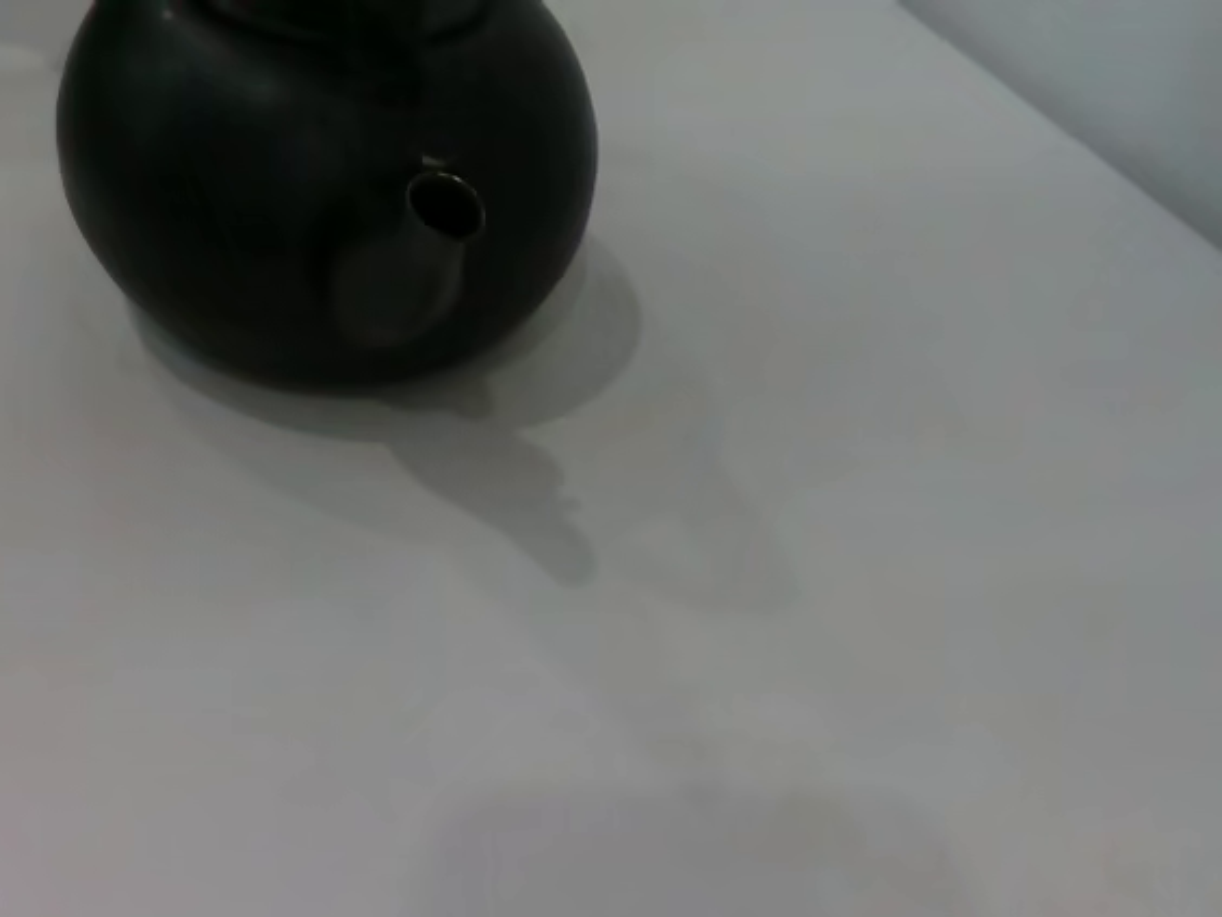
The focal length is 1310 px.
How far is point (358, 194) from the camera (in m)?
0.27
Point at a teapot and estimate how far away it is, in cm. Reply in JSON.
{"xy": [334, 194], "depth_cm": 27.4}
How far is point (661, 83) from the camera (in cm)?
47.9
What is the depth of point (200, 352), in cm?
31.9
